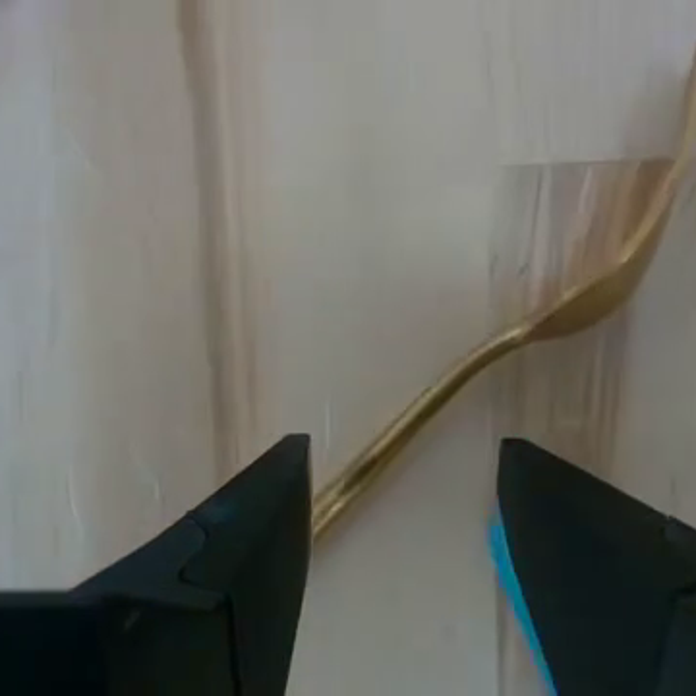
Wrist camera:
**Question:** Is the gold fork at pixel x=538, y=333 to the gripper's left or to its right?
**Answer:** Easy: right.

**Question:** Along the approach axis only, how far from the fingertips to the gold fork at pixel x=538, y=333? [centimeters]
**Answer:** Approx. 2.0cm.

